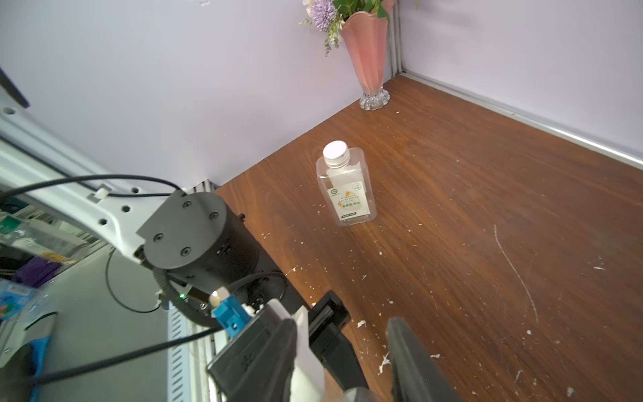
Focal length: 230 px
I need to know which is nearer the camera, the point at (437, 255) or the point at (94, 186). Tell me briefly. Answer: The point at (94, 186) sits closer.
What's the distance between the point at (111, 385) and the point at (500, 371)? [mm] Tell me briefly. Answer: Roughly 615mm in a straight line.
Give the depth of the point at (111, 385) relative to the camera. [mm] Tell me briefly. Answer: It's 395mm away.
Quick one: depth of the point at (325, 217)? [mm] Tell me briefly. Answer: Somewhere near 483mm.
